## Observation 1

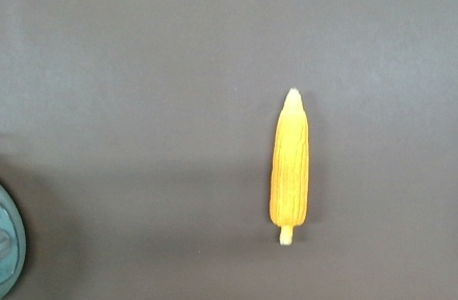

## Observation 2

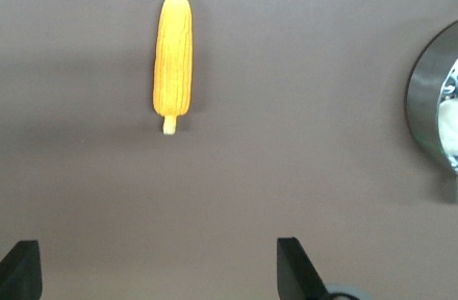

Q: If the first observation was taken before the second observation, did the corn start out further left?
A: no
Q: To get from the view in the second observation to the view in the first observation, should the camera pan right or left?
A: left
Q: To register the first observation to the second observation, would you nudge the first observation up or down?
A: up
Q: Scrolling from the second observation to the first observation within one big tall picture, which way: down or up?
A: up
